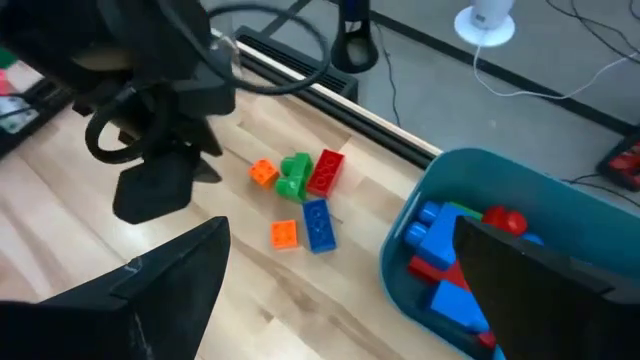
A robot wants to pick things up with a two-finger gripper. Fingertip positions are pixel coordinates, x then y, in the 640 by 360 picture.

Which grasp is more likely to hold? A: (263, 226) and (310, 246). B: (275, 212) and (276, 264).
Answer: B

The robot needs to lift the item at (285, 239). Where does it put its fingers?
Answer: [[278, 213], [295, 261]]

